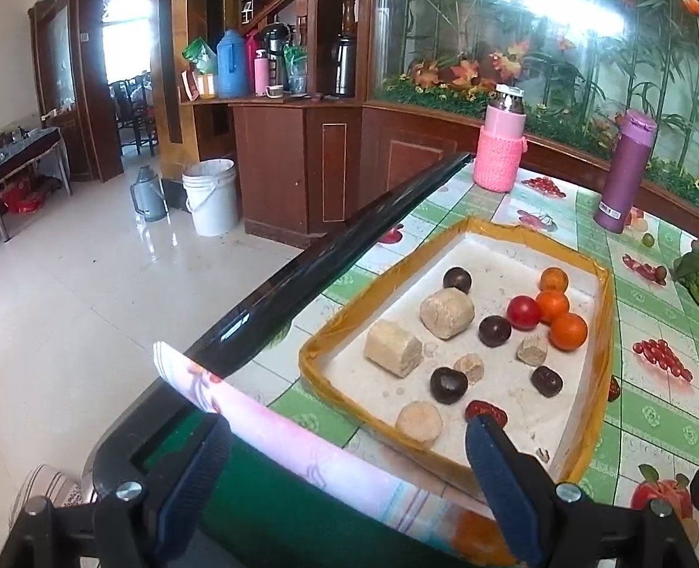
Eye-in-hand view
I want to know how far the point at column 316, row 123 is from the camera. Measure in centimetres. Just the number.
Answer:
141.1
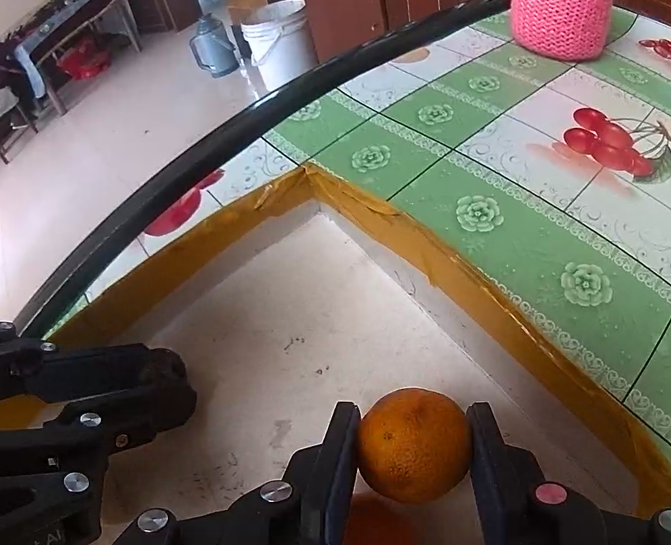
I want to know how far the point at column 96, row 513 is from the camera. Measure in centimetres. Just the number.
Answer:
7.6
